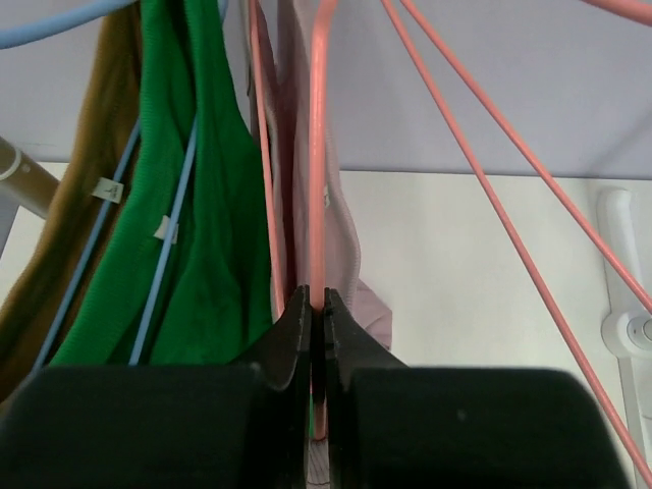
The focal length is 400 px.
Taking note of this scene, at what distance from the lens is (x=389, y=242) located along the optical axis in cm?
51.4

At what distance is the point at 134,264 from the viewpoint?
193mm

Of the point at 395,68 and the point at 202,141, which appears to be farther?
the point at 395,68

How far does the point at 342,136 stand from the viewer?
0.48 m

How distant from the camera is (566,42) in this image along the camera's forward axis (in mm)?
337

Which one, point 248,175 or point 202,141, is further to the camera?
point 248,175

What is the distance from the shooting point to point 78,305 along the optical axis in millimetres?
206

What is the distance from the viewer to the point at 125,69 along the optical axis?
0.22 metres

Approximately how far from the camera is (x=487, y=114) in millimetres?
430

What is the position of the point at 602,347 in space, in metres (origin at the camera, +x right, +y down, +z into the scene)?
(0.321, 0.116, 0.458)

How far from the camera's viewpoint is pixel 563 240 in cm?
50.4

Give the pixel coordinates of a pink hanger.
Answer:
(318, 153)

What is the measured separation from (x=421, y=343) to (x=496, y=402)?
458mm

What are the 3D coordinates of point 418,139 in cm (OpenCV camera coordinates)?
(11.0, -13.2, 47.9)

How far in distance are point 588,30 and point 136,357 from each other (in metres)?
0.41

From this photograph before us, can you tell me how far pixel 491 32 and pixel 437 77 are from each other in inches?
2.47

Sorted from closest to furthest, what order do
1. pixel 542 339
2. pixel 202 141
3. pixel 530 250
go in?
pixel 202 141, pixel 542 339, pixel 530 250

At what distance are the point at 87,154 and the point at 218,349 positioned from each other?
14.6 centimetres

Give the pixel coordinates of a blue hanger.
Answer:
(167, 233)
